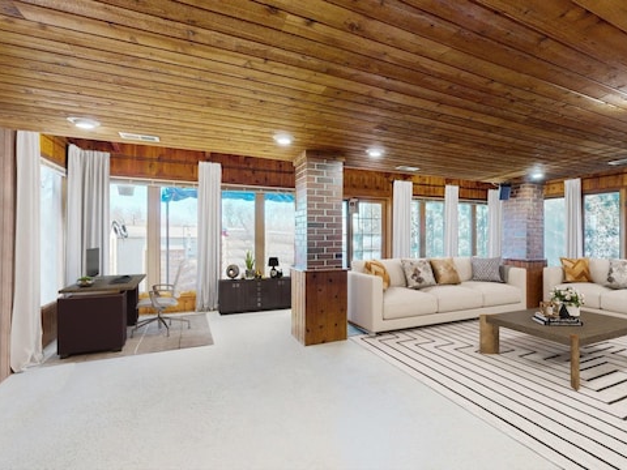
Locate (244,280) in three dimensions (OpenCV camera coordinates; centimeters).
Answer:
(-106, 72, 587)

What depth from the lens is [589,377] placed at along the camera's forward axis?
9.14ft

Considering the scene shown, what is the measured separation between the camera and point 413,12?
5.12 ft

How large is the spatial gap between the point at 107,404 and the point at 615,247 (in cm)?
736

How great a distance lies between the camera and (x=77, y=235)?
5030 mm

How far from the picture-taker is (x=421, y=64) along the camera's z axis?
2035 mm

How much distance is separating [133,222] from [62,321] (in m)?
2.29

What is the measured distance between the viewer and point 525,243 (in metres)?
6.14

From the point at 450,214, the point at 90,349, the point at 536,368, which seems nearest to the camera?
the point at 536,368

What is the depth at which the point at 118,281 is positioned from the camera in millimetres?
4486

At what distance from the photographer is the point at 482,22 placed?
5.23 ft

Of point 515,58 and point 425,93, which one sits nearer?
point 515,58

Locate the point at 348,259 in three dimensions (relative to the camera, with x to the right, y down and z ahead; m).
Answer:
(0.69, 0.46, 6.78)

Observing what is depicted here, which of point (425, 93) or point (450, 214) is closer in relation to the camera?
point (425, 93)

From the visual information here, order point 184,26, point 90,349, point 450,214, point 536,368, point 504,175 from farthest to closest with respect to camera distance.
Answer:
point 450,214 > point 504,175 > point 90,349 > point 536,368 > point 184,26

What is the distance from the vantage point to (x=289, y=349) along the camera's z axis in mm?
3932

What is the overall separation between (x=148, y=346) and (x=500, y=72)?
4254 mm

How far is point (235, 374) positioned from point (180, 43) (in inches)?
102

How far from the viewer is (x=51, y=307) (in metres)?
4.38

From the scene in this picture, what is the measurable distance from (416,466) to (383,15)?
2223mm

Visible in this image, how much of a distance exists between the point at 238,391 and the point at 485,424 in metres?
1.82

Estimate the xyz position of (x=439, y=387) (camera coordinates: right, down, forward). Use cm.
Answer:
(102, 122, 279)
